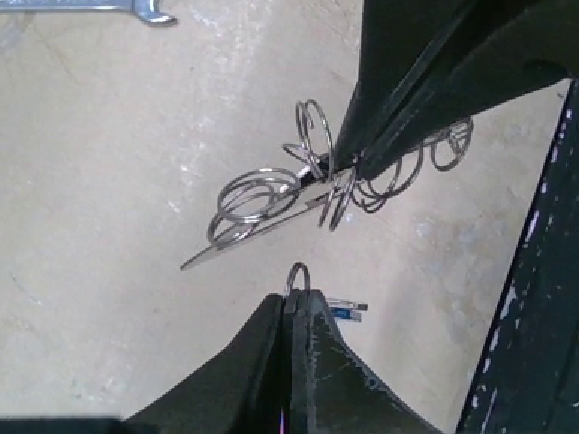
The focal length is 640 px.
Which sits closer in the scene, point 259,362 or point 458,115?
point 259,362

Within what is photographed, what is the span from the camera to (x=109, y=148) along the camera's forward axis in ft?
1.352

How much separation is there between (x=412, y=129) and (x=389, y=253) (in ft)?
0.791

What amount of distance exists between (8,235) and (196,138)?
0.438ft

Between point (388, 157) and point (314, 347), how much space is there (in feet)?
0.202

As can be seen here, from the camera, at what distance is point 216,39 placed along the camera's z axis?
1.353 feet

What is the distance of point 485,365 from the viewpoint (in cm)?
35.1

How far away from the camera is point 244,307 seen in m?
0.381

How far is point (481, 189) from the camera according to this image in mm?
369

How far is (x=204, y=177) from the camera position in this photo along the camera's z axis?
1.307 ft

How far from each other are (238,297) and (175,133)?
11.0 cm

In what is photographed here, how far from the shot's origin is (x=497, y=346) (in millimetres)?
351

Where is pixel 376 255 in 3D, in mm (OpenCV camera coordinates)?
(51, 22, 373)

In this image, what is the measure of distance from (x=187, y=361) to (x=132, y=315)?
1.74 inches

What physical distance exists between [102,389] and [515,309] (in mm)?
243

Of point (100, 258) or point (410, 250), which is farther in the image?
point (100, 258)

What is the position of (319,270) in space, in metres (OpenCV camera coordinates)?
(0.018, 0.031, 0.377)

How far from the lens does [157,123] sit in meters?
0.409

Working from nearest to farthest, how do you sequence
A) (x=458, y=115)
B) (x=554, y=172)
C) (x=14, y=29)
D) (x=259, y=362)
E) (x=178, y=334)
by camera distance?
(x=259, y=362)
(x=458, y=115)
(x=554, y=172)
(x=178, y=334)
(x=14, y=29)

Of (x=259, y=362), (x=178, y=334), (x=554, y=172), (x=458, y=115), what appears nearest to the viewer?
(x=259, y=362)

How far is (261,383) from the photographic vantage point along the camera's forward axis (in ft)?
0.300

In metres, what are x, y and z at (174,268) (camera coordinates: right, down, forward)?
(-0.068, 0.031, 0.392)

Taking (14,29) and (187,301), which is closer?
(187,301)
